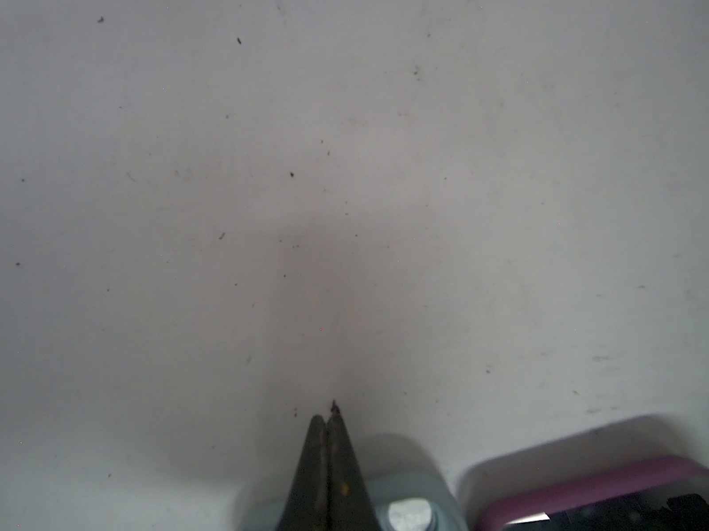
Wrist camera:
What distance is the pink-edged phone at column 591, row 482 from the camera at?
10cm
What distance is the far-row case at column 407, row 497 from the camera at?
9cm
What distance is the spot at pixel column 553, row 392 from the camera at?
10cm
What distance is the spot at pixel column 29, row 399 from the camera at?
10cm
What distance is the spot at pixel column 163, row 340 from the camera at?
10cm
